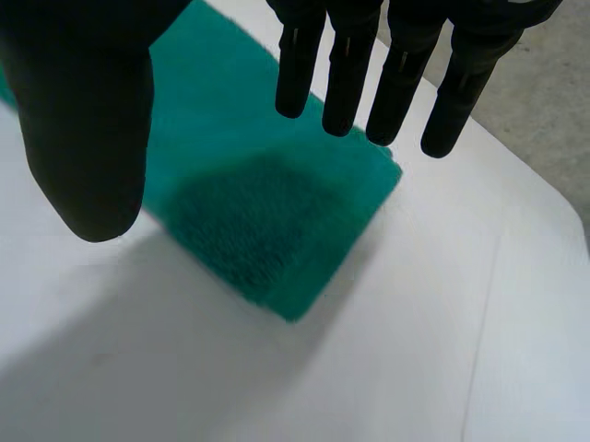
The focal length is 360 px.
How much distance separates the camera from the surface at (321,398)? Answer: Roughly 14.6cm from the viewpoint.
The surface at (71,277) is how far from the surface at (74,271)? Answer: 0.3cm
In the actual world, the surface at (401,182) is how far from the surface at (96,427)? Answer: That's roughly 25.5cm.
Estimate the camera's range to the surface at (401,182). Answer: 29.4cm.
